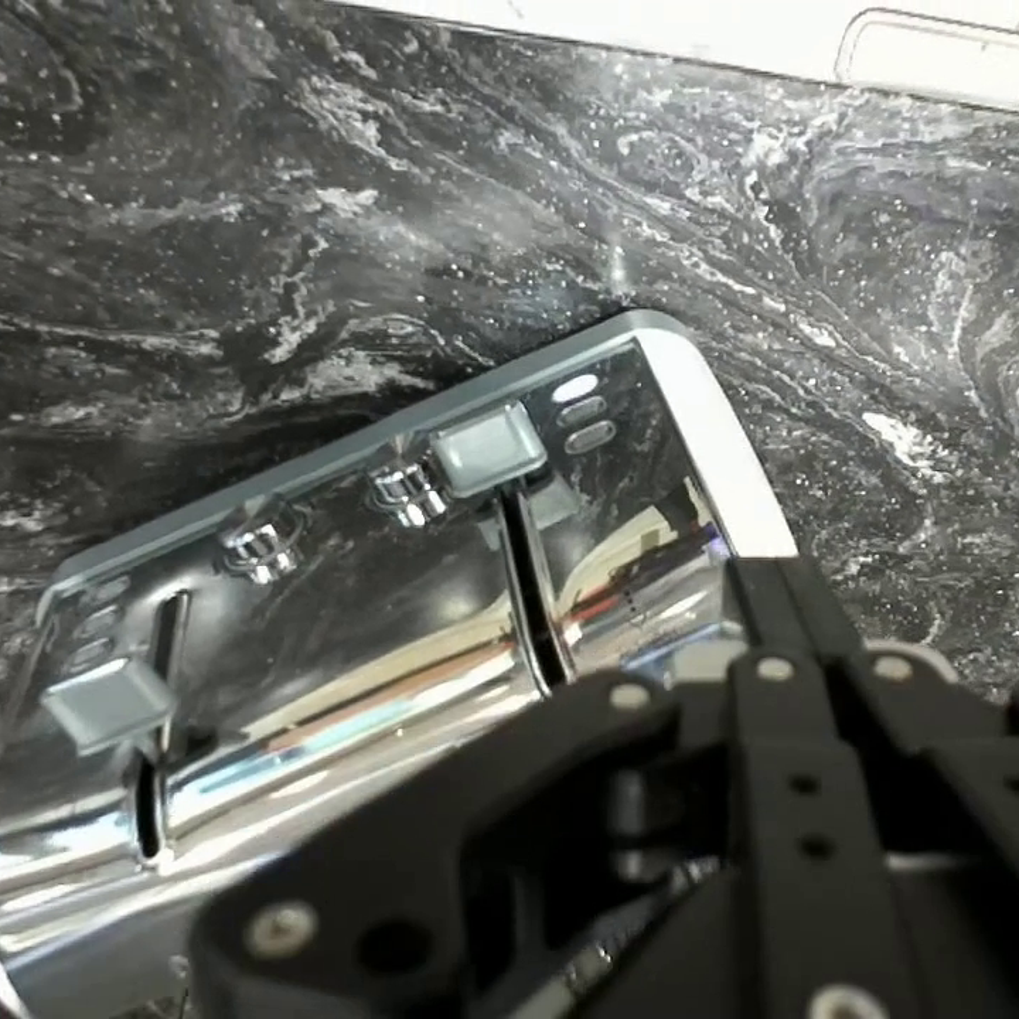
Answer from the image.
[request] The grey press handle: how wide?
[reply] Roughly 32 mm.
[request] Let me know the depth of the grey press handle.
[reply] Close to 335 mm.
